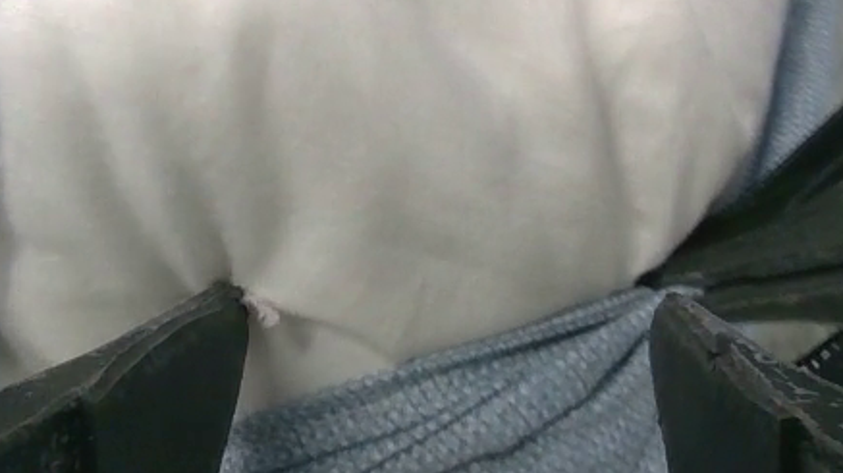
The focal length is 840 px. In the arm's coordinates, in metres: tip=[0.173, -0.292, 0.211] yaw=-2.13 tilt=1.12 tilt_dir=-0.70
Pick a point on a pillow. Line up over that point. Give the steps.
Pillow: pixel (396, 26)
Going straight down, the gripper lands at: (443, 301)
Gap right in the picture ≈ -0.015 m
Gap up in the picture ≈ 0.039 m
Picture right, in the arm's axes = (cos(yaw), sin(yaw)) = (cos(-2.13), sin(-2.13)) = (-0.531, -0.848)
Picture up, in the arm's axes = (-sin(yaw), cos(yaw)) = (0.848, -0.531)
Move = gap right * picture right + gap up * picture up = -0.015 * (-0.531, -0.848) + 0.039 * (0.848, -0.531) = (0.041, -0.008) m
Goal = tip + move = (0.173, -0.292) + (0.041, -0.008) = (0.214, -0.300) m
Length of the move = sqrt(0.041^2 + (-0.008)^2) = 0.042 m
Already lined up (within 0.02 m)? 0.042 >= 0.02, so no
